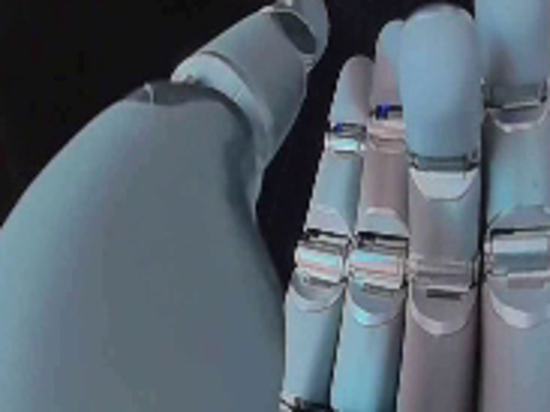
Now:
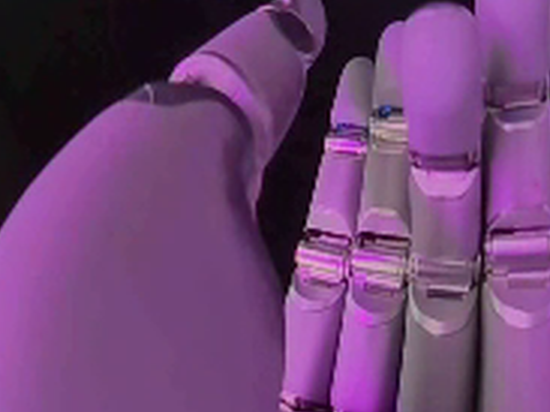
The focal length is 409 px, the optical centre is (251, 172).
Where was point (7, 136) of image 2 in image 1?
[25, 125]
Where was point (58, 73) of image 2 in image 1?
[75, 59]
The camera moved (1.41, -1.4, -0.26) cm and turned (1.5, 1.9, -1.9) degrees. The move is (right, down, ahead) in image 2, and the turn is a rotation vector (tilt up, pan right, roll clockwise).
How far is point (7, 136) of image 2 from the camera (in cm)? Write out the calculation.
Same point in image 1: (25, 125)
Lens distortion: too large to triangulate
Depth ≈ 68.7 cm
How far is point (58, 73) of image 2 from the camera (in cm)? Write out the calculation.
Same point in image 1: (75, 59)
Lens distortion: too large to triangulate
Depth ≈ 69.7 cm
